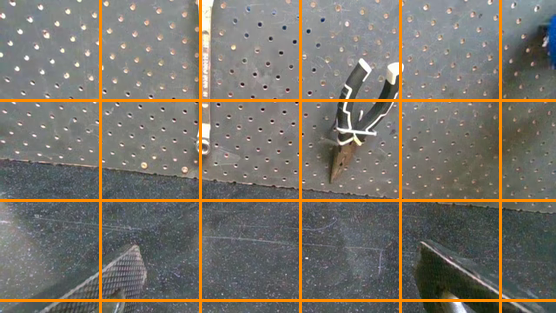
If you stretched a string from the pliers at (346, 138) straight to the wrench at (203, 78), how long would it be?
~172mm
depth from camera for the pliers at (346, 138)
~314mm
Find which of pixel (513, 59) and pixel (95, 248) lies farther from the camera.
pixel (513, 59)
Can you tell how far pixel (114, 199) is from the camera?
~322mm
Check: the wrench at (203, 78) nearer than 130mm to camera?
no
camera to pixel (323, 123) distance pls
~342mm
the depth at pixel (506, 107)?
~333mm
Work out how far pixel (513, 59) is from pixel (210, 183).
~379mm
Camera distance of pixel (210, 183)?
~368mm
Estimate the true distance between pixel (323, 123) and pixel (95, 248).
~273mm
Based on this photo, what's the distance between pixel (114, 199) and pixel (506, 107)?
~474mm
